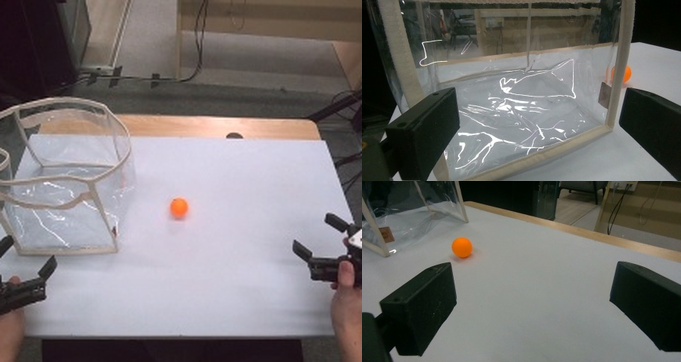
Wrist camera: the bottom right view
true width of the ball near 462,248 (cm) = 3.9
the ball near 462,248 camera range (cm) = 32.0
